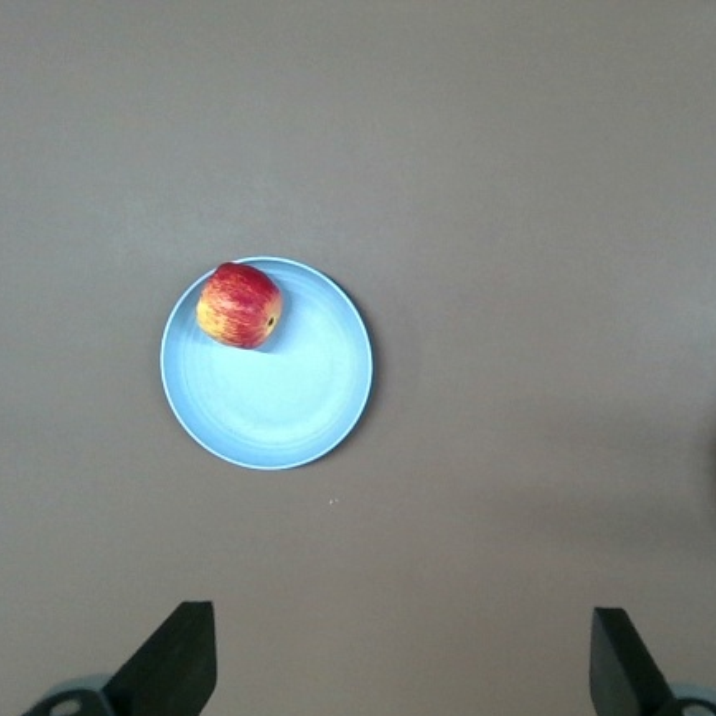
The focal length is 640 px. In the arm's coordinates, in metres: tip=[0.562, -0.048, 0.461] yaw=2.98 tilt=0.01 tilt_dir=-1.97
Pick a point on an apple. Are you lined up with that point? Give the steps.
Apple: pixel (238, 306)
Where the gripper would land: (433, 430)
Gap right in the picture ≈ -0.162 m
Gap up in the picture ≈ 0.119 m
Picture right, in the arm's axes = (cos(yaw), sin(yaw)) = (cos(2.98), sin(2.98)) = (-0.987, 0.161)
Picture up, in the arm's axes = (-sin(yaw), cos(yaw)) = (-0.161, -0.987)
Move = gap right * picture right + gap up * picture up = -0.162 * (-0.987, 0.161) + 0.119 * (-0.161, -0.987) = (0.141, -0.144) m
Target = tip + move = (0.562, -0.048) + (0.141, -0.144) = (0.703, -0.192) m
Distance to move = sqrt(0.141^2 + (-0.144)^2) = 0.202 m
Lined up (within 0.02 m)? 0.202 >= 0.02, so no
